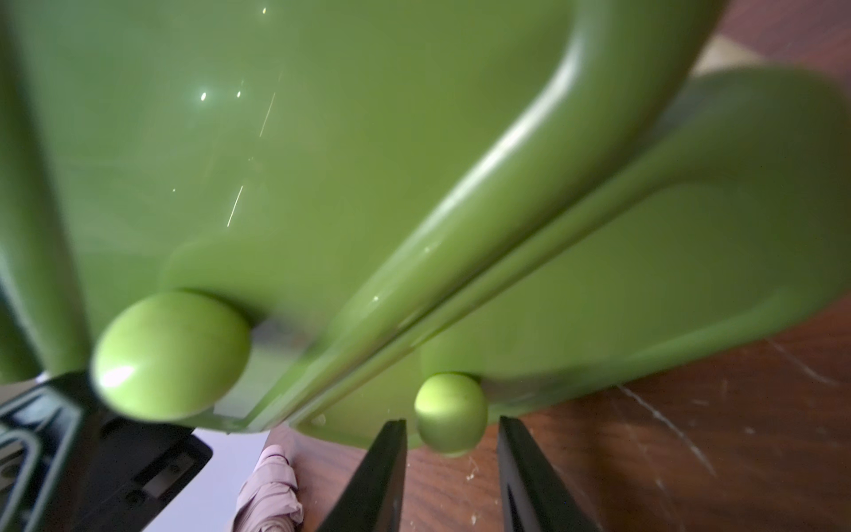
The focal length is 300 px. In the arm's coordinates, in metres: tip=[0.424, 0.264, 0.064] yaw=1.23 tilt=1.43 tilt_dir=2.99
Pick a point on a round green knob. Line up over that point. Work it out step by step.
Round green knob: pixel (158, 337)
Spot straight below the gripper: (433, 436)
Offset right in the picture ≈ 0.019 m (measured in the arm's xy plane; from this camera angle, the point appears left of the landing spot)
Offset up in the picture ≈ -0.008 m (measured in the arm's xy plane; from this camera angle, the point appears above the landing spot)
Picture right, in the arm's axes = (cos(yaw), sin(yaw)) = (cos(1.23), sin(1.23)) = (0.334, 0.942)
Picture up, in the arm's axes = (-sin(yaw), cos(yaw)) = (-0.942, 0.334)
Move = offset right · picture right + offset up · picture up = 0.019 · (0.334, 0.942) + (-0.008) · (-0.942, 0.334) = (0.014, 0.015) m
Goal = tip + move = (0.424, 0.264) + (0.014, 0.015) = (0.438, 0.279) m
Distance to move = √(0.014² + 0.015²) = 0.021 m
Lined up before moving (within 0.02 m)? 0.021 ≥ 0.02, so no
